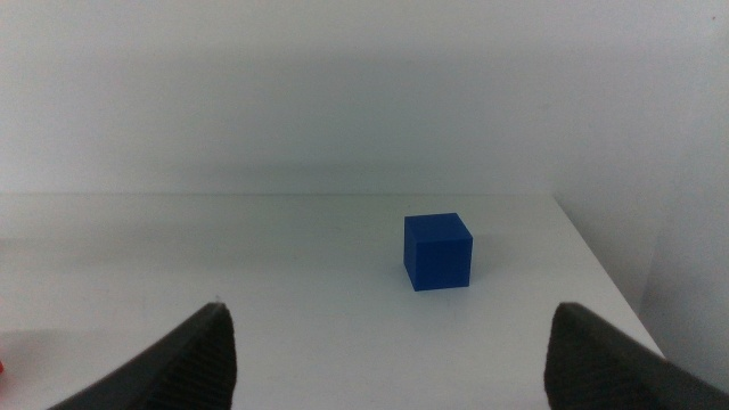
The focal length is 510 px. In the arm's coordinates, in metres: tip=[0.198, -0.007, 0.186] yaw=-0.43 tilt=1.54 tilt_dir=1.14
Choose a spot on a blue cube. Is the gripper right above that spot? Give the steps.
Blue cube: pixel (439, 251)
Where the gripper would land: below the picture
Error right in the picture ≈ 0.054 m
Error up in the picture ≈ 0.298 m
Picture right, in the arm's axes = (cos(yaw), sin(yaw)) = (cos(-0.43), sin(-0.43)) = (0.909, -0.417)
Picture up, in the arm's axes = (-sin(yaw), cos(yaw)) = (0.417, 0.909)
Move = error right × picture right + error up × picture up = 0.054 × (0.909, -0.417) + 0.298 × (0.417, 0.909) = (0.173, 0.248) m
Target = tip + move = (0.198, -0.007) + (0.173, 0.248) = (0.371, 0.241) m
Distance to move = √(0.173² + 0.248²) = 0.302 m
Lined up (within 0.02 m)? 0.302 ≥ 0.02, so no
